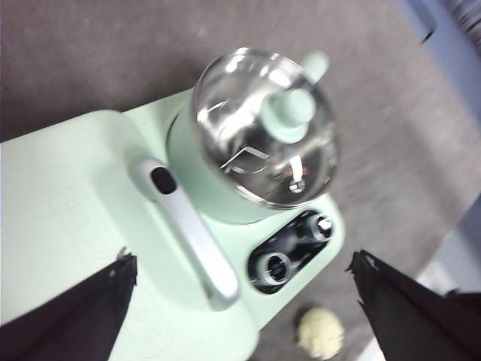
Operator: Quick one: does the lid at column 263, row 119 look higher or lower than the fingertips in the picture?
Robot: Higher
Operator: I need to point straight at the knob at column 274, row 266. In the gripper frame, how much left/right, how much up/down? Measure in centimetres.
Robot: 2.8 cm right, 13.5 cm down
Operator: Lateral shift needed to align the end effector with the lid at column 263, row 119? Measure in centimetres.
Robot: 1.4 cm right
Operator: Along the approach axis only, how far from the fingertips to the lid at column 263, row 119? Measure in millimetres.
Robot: About 185 mm
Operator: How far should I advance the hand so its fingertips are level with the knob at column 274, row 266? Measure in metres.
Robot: About 0.193 m
